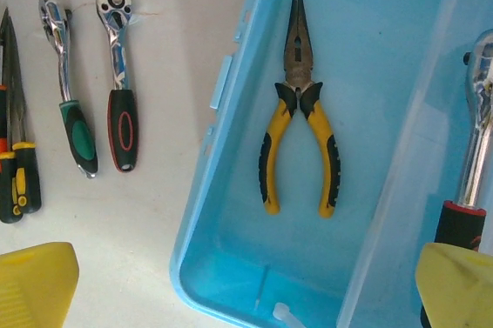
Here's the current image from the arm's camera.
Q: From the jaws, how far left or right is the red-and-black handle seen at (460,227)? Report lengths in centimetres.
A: right by 9.9 cm
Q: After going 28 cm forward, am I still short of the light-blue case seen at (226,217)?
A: no
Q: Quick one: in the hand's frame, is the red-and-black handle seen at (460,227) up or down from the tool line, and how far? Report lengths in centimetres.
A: down by 3.6 cm
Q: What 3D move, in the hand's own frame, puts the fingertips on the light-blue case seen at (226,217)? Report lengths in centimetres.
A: left by 1.5 cm, then down by 10.4 cm, then forward by 14.2 cm
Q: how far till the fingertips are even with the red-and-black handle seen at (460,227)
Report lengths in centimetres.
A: 5.4 cm
